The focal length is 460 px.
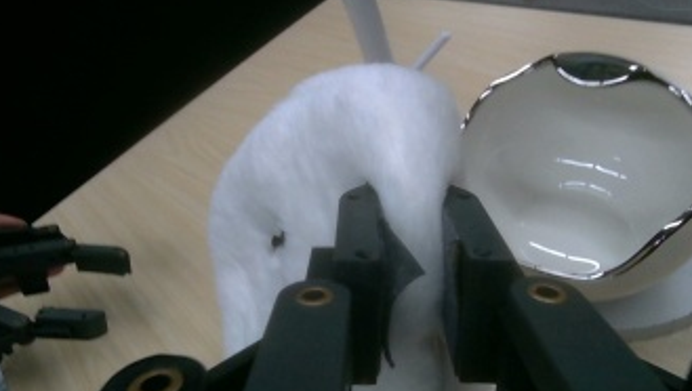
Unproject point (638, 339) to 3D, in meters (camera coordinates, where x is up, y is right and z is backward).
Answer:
(-0.079, 0.161, -0.245)

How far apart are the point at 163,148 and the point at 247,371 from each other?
52.4cm

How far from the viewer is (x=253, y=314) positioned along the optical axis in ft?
0.503

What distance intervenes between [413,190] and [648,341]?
9.16 inches

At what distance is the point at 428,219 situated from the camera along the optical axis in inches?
3.53

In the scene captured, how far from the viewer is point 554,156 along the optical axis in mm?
216

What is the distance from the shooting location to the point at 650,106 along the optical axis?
0.181 meters

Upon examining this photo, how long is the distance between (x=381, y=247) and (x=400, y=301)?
0.013 m

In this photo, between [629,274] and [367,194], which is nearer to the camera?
[367,194]

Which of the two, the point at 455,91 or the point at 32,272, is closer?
the point at 32,272

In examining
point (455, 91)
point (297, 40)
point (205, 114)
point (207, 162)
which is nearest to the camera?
point (455, 91)

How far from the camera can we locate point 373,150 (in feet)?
0.312

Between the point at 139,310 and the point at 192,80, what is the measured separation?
0.890 meters

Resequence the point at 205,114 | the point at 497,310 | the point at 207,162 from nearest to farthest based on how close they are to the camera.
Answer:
the point at 497,310 → the point at 207,162 → the point at 205,114

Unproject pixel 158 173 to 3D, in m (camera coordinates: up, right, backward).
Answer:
(0.025, -0.206, -0.512)

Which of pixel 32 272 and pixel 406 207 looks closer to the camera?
pixel 406 207

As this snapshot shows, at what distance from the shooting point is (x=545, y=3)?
5.530 feet

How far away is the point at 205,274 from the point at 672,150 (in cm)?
33.5

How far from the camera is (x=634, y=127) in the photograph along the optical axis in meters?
0.186

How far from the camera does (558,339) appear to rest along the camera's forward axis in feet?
0.195

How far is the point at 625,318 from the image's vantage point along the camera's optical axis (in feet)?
0.794

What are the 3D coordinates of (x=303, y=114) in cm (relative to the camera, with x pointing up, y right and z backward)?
(2.0, -1.0, -11.1)

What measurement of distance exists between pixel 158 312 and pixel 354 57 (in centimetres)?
35.2
